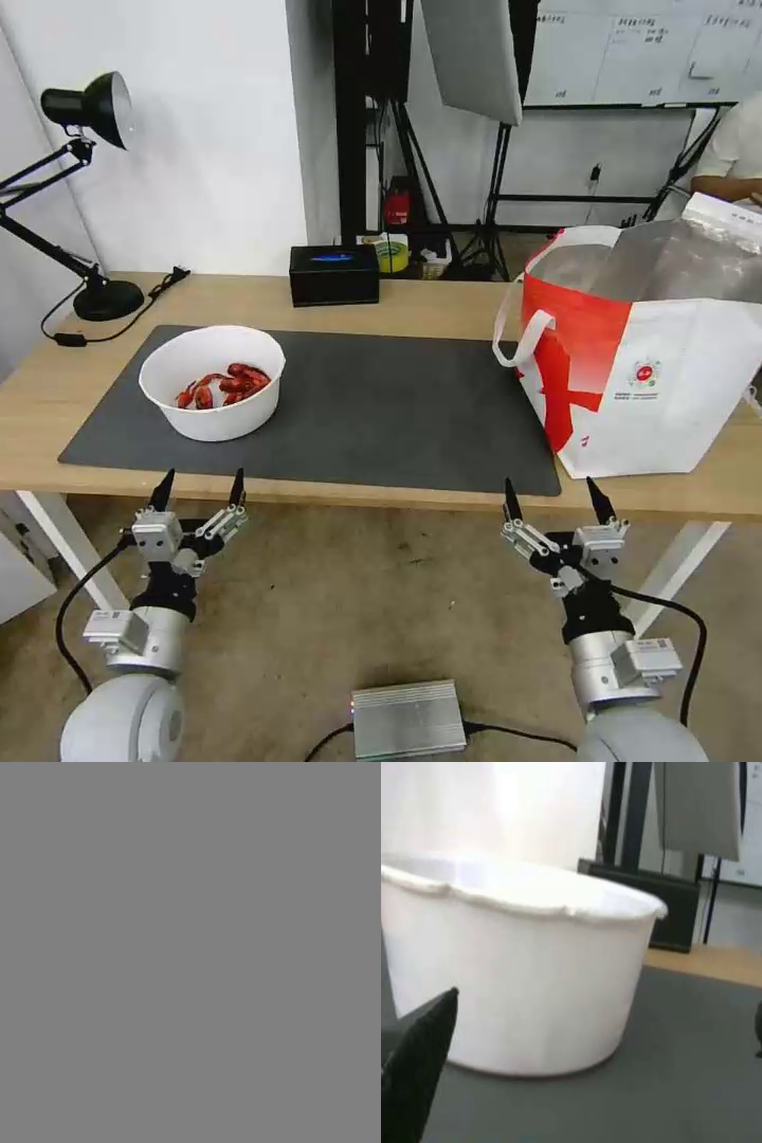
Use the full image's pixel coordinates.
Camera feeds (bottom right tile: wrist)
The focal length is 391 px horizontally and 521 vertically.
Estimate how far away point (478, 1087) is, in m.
0.265
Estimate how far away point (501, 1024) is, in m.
0.256
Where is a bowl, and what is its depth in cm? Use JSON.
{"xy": [515, 971], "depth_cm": 24.2}
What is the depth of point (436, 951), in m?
0.241
